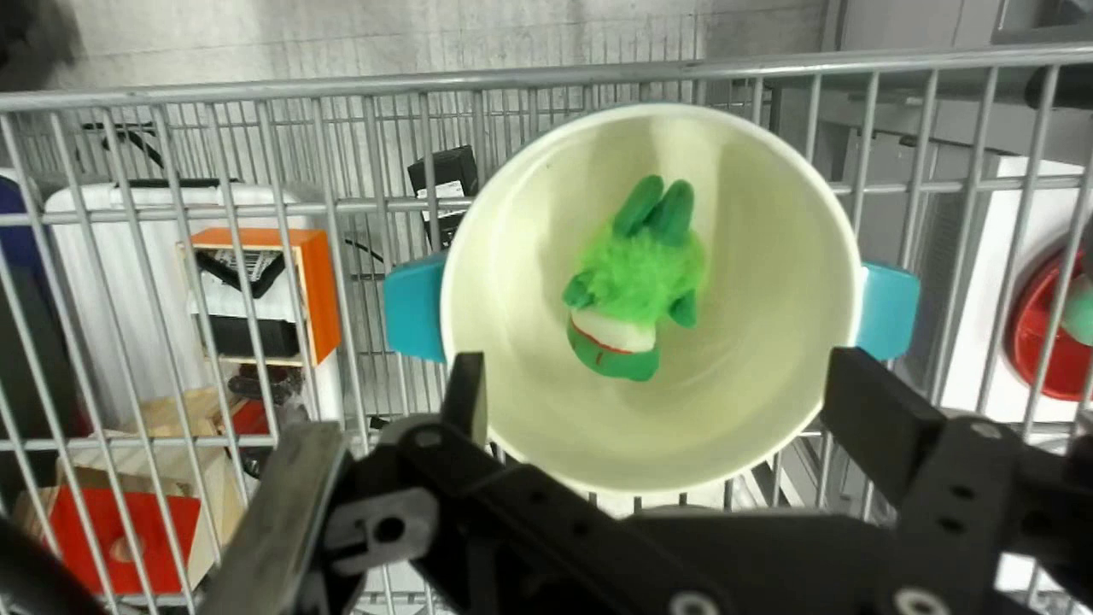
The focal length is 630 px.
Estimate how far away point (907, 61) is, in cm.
22.1
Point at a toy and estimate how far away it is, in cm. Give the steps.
Location: (640, 282)
Opposite edges: (584, 364), (692, 218)
Size in pixels = sqrt((692 - 584)**2 + (364 - 218)**2) = 182 px
Physical size ~ 6.4 cm
Depth = focal length * physical size / size in pixels = 630 * 6.4 / 182 = 22.2 cm
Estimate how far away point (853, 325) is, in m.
0.188
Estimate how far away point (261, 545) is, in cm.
8.8
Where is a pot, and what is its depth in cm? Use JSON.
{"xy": [684, 453], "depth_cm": 21.9}
